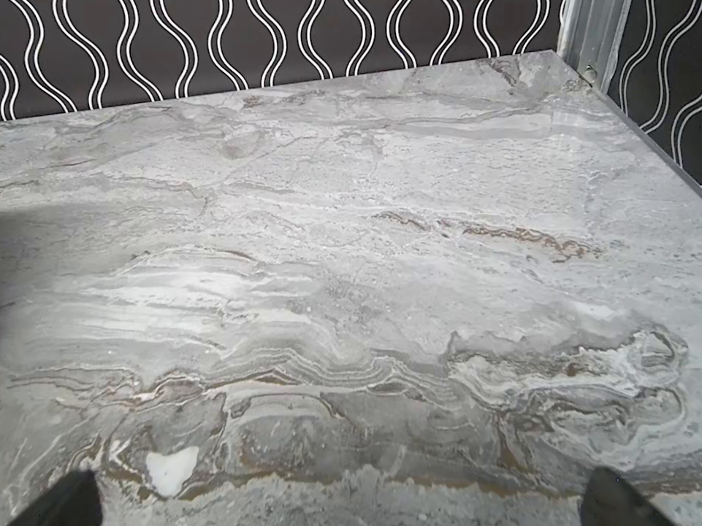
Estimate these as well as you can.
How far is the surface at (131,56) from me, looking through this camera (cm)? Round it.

Roughly 43cm

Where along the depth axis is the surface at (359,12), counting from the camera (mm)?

Roughly 428mm

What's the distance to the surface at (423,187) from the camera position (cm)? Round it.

Roughly 31cm

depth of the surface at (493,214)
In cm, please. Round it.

Roughly 29cm

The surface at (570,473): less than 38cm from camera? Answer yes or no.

Yes

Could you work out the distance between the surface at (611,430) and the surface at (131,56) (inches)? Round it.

Roughly 18in

